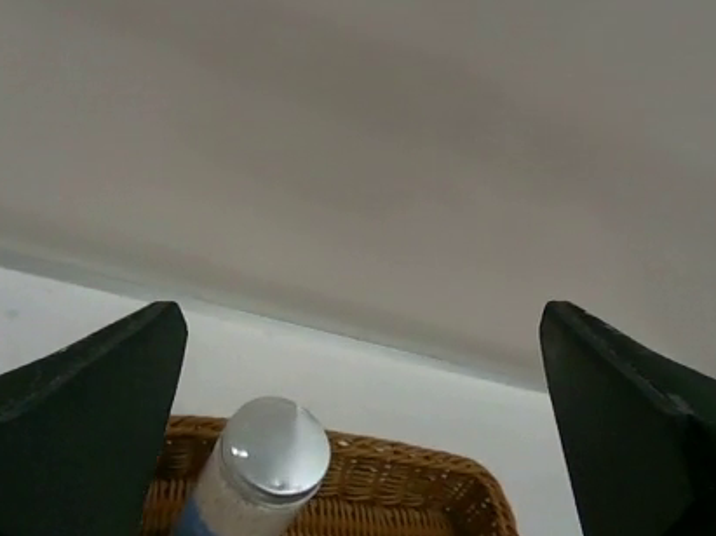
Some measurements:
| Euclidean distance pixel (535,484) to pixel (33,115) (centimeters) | 54 |
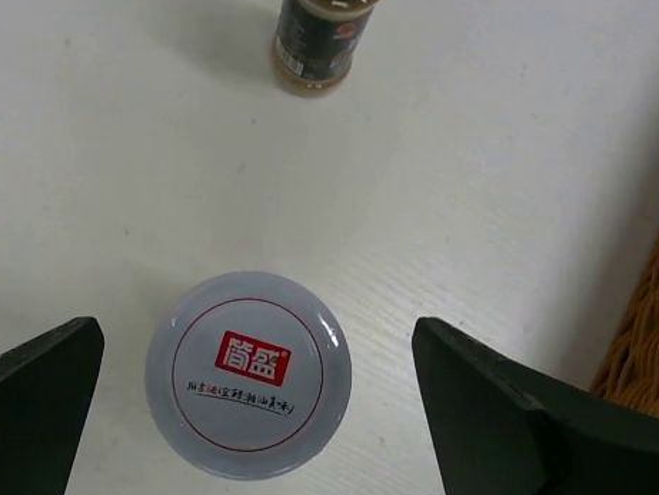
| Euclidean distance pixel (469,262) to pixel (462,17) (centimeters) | 13 |
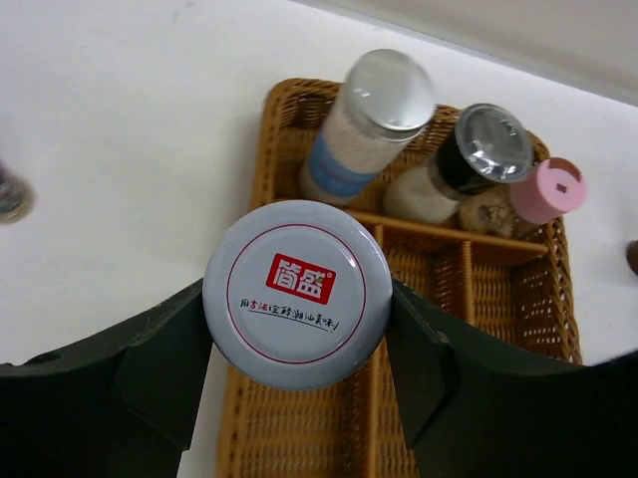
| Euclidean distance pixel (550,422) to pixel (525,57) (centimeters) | 61 |
